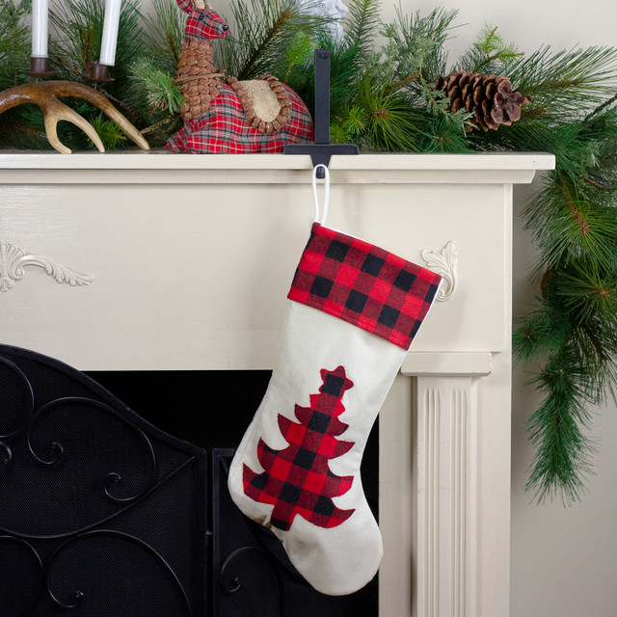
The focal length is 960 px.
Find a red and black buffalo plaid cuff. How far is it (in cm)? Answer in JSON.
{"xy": [364, 284], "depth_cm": 122.3}
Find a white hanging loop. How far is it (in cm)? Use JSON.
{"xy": [326, 194], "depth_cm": 121.9}
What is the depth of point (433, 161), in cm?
121.3
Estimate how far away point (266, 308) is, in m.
1.28
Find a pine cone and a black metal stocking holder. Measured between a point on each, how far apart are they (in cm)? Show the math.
Pine cone: pixel (483, 97), depth: about 129.1 cm
Black metal stocking holder: pixel (321, 120), depth: about 124.6 cm
Offset in the image plane: about 22.2 cm
Depth offset = 129.1 - 124.6 = 4.5 cm
Straight-line distance = sqrt(offset in the image plane^2 + depth offset^2) = sqrt(22.2^2 + 4.5^2) = 22.7 cm
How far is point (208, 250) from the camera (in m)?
1.26
